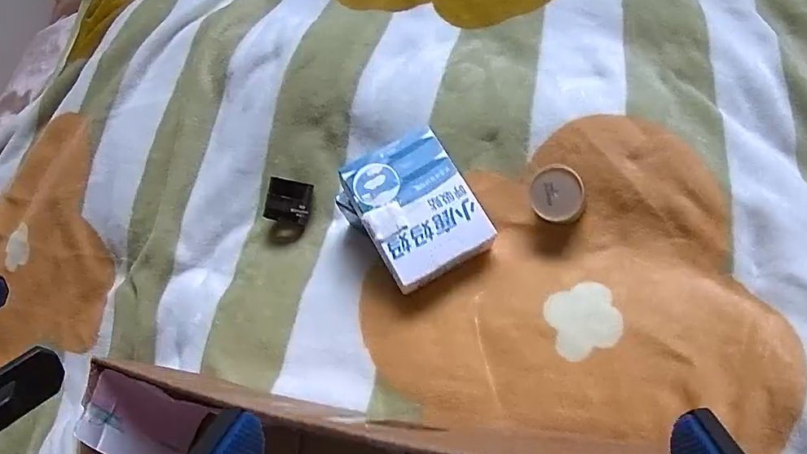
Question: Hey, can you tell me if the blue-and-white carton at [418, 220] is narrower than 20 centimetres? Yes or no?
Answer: Yes.

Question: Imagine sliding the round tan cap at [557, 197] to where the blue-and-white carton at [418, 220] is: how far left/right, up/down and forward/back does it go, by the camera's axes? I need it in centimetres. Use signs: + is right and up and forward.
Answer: (-7.8, -1.3, -0.1)

